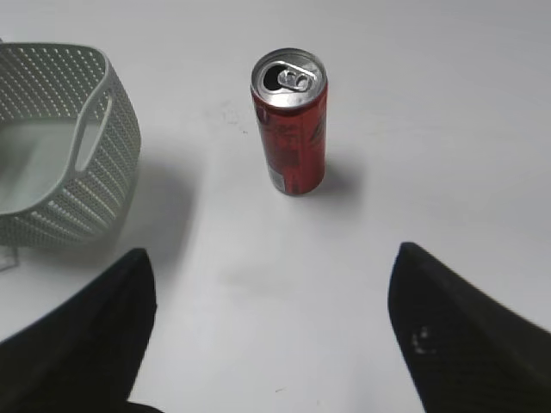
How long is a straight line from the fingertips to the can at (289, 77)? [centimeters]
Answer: 19.4
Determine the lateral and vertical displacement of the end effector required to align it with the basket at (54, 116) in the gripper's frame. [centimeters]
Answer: left by 19.9; down by 2.8
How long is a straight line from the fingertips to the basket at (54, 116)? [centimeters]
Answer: 35.8
